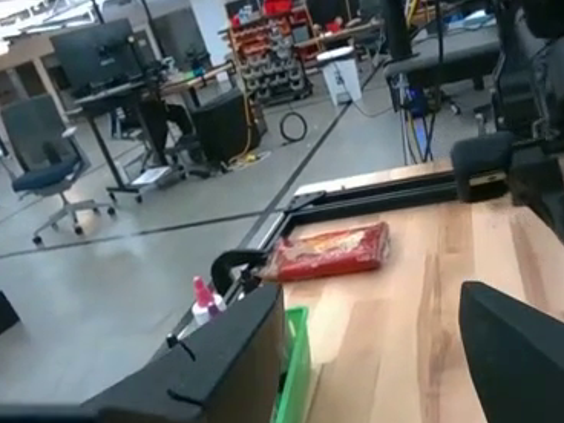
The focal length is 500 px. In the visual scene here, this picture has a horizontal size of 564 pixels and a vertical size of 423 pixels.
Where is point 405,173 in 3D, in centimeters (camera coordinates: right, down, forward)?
(20.9, -6.3, 82.3)

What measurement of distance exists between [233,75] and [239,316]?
5594 mm

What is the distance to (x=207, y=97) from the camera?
5209 mm

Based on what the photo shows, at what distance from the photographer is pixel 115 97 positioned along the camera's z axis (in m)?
4.158

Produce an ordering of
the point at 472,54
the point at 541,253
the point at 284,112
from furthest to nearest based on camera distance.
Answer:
the point at 284,112
the point at 472,54
the point at 541,253

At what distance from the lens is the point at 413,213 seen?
69.1 centimetres

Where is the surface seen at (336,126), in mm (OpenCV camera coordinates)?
(543, -836, 4863)

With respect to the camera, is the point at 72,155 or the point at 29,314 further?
the point at 72,155

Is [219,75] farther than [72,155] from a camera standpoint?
Yes

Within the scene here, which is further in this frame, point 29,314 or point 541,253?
point 29,314

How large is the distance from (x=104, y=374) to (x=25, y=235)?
9.299 ft

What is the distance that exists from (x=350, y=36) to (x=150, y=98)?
7.538 ft

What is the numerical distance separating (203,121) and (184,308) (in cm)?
237.5

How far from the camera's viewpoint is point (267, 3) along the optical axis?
17.666 feet

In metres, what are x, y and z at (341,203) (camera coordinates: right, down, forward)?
(0.094, -0.013, 0.774)

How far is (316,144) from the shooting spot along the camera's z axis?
4.476 metres

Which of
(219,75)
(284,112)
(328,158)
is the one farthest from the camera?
(284,112)

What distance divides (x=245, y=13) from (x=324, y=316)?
5.487 metres

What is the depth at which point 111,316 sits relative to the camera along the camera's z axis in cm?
268.0

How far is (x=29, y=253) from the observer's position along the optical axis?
4.140 metres

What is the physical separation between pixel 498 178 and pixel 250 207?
3.239 m

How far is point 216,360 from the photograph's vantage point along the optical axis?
0.229ft

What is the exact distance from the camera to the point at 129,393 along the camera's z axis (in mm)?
62
